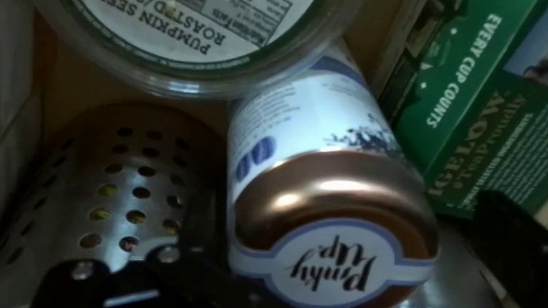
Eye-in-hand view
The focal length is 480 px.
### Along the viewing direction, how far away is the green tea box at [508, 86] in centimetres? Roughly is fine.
17 centimetres

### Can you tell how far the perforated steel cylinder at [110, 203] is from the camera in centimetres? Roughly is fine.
20 centimetres

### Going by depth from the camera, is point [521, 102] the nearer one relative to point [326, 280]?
no

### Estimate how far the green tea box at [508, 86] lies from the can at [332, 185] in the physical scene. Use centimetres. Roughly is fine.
8 centimetres

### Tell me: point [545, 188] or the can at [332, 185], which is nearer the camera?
the can at [332, 185]

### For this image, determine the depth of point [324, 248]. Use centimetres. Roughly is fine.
14 centimetres

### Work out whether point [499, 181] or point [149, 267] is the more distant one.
point [499, 181]

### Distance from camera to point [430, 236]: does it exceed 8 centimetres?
yes

